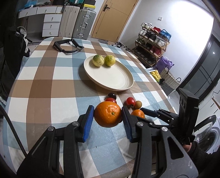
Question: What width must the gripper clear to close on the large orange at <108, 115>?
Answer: 3.9 centimetres.

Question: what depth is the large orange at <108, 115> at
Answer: 10.3 centimetres.

